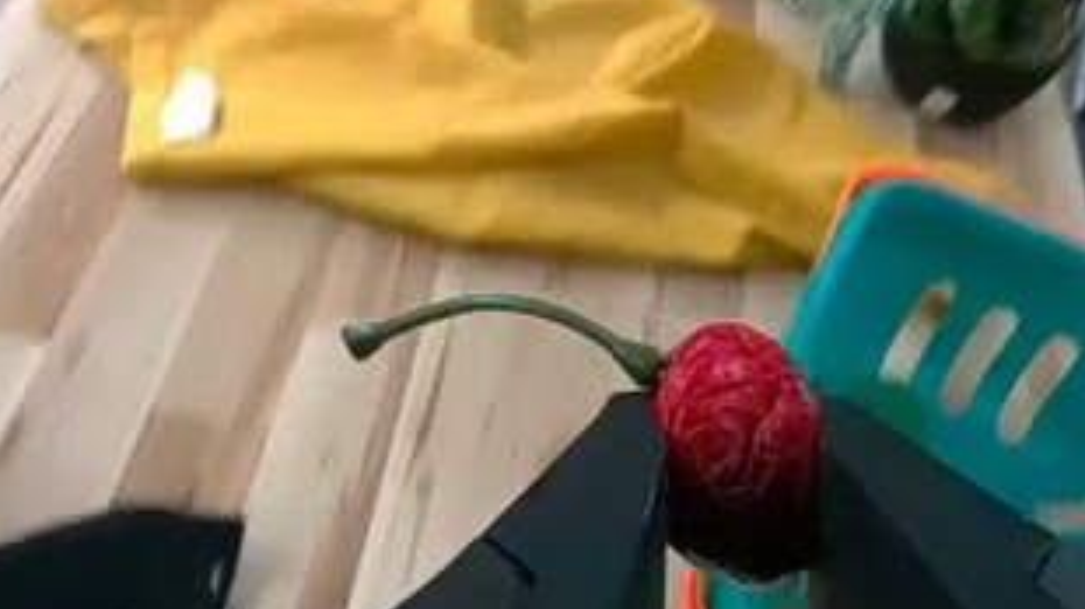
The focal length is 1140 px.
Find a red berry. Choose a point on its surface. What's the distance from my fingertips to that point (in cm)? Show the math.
Where the fingertips would meet: at (753, 456), depth ≈ 11.0 cm
Red berry: at (736, 407), depth ≈ 9.9 cm
Forward = object depth − fingertip depth = 9.9 − 11.0 = -1.1 cm
Right of the fingertips ≈ -0.2 cm
Down from the fingertips ≈ -0.6 cm
Distance = √(forward² + right² + down²) = √((-1.1)² + (-0.2)² + (-0.6)²) = 1.3 cm
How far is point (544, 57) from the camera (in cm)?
57.4
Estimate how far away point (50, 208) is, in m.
0.46
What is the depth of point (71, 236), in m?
0.45
